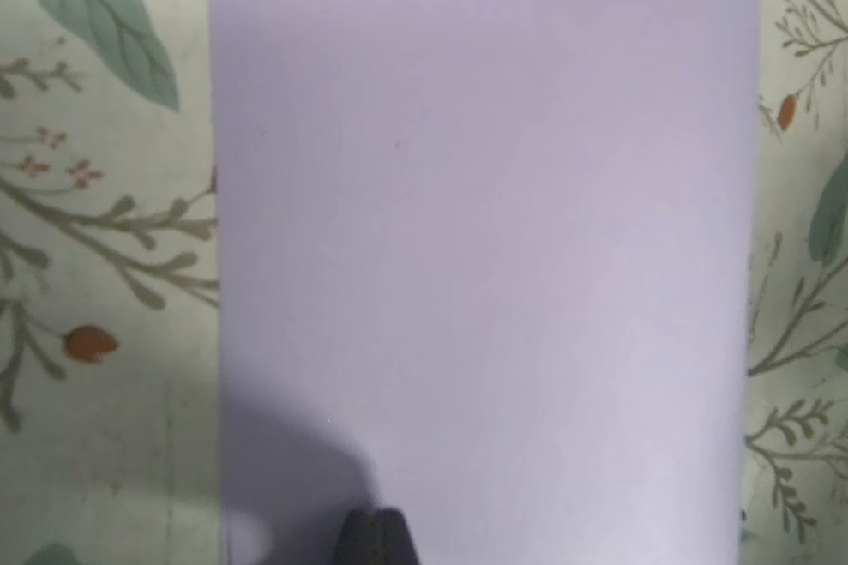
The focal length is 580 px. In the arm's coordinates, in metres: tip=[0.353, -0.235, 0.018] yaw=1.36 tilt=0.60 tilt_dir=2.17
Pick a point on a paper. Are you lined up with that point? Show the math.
Paper: at (481, 144)
Spot straight below the gripper: (361, 526)
Gap right in the picture ≈ 0.022 m
Gap up in the picture ≈ 0.060 m
Picture right, in the arm's axes = (cos(yaw), sin(yaw)) = (cos(1.36), sin(1.36)) = (0.209, 0.978)
Picture up, in the arm's axes = (-sin(yaw), cos(yaw)) = (-0.978, 0.209)
Move = gap right × picture right + gap up × picture up = 0.022 × (0.209, 0.978) + 0.060 × (-0.978, 0.209) = (-0.054, 0.034) m
Goal = tip + move = (0.353, -0.235) + (-0.054, 0.034) = (0.299, -0.201) m
Distance to move = √((-0.054)² + 0.034²) = 0.064 m
Lined up (within 0.02 m)? 0.064 ≥ 0.02, so no
